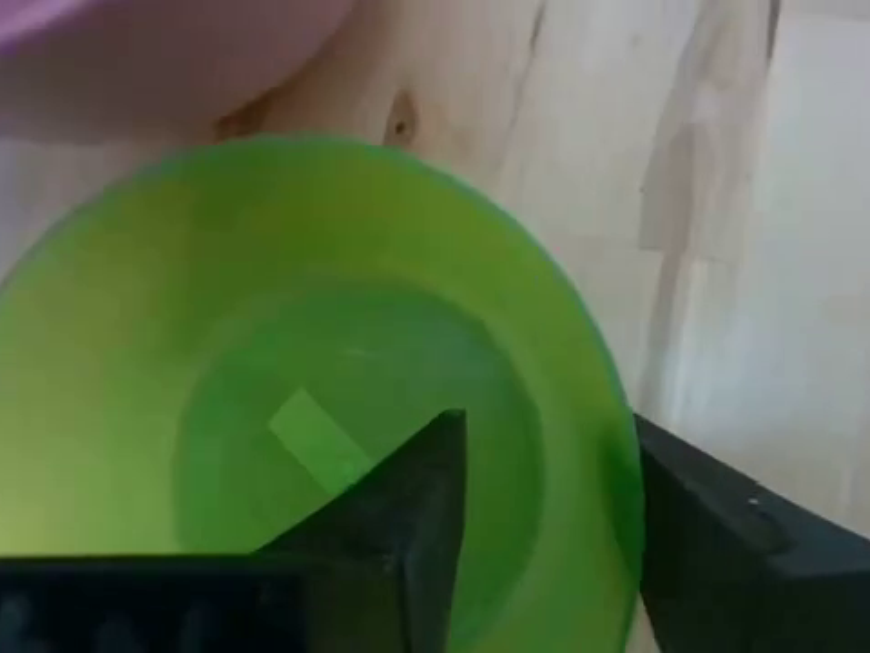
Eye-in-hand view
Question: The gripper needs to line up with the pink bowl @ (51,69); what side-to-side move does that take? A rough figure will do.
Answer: left: 0.07 metres

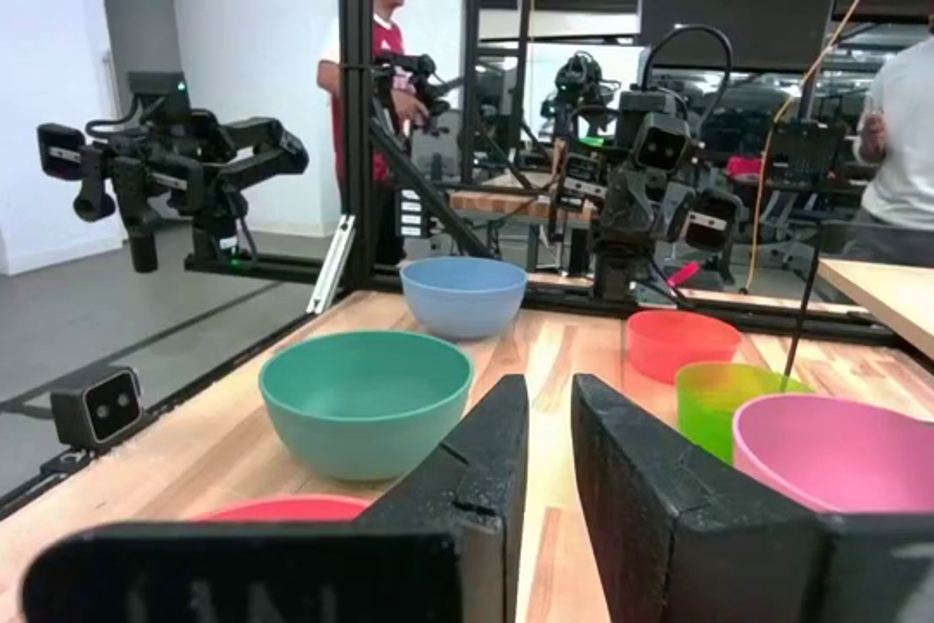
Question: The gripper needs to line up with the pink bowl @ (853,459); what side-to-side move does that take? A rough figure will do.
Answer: right: 0.23 metres

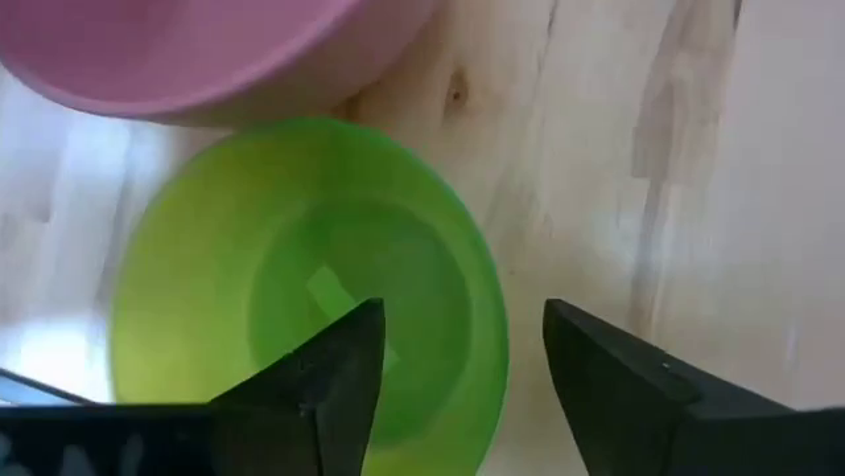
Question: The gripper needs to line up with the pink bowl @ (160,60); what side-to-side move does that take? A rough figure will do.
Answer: left: 0.10 metres

